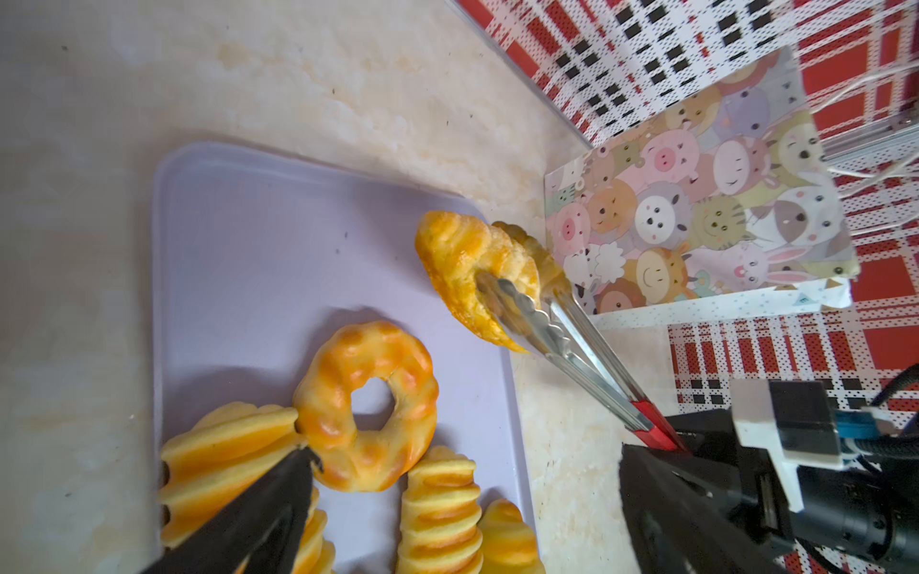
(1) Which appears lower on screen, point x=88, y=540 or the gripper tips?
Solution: Point x=88, y=540
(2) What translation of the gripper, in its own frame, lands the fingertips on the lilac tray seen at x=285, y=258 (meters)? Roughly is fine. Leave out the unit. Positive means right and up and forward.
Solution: -0.12, +0.00, +0.14
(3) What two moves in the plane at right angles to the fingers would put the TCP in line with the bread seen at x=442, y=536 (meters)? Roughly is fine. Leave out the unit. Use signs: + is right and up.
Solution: -0.01, -0.15
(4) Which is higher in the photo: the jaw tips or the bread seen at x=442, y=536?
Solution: The jaw tips
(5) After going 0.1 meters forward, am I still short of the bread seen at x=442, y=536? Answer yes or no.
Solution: No
